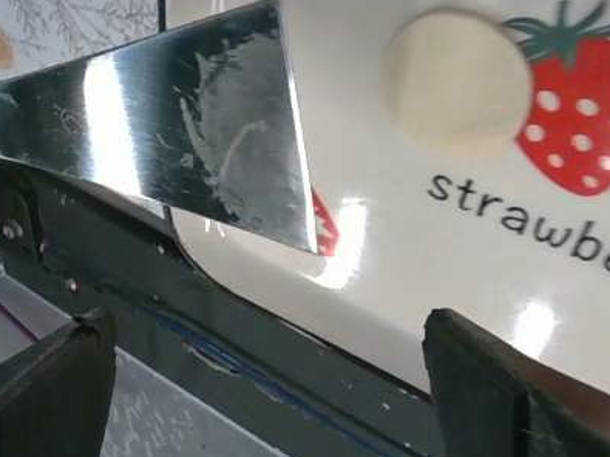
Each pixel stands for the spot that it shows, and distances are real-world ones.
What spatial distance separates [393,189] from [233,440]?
26.3 centimetres

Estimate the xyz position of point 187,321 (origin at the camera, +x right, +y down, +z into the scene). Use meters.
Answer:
(-0.073, 0.058, 0.411)

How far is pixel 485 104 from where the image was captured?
231 millimetres

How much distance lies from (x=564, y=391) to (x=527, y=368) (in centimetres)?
1.1

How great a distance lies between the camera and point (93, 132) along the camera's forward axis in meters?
0.187

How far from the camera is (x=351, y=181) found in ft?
0.923

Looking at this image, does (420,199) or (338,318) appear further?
(338,318)

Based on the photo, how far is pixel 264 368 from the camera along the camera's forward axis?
1.290ft

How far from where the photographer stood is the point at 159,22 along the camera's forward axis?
283mm

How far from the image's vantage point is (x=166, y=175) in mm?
184

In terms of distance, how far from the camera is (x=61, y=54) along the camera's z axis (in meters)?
0.341

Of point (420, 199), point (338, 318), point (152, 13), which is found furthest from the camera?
point (338, 318)

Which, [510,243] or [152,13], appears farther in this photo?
[152,13]

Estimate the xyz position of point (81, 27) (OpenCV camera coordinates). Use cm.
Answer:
(-11.0, -9.9, 32.2)

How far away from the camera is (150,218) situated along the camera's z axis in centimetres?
38.0

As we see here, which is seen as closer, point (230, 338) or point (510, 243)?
point (510, 243)

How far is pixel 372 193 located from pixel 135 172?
119 mm

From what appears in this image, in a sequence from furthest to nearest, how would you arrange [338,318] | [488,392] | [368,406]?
1. [368,406]
2. [338,318]
3. [488,392]

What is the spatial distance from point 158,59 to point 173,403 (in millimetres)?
359

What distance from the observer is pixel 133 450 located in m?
0.568

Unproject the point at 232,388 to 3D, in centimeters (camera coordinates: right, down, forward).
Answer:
(-4.7, 10.2, 42.1)

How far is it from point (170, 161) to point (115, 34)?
0.161 metres

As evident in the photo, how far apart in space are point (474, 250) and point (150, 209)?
187mm
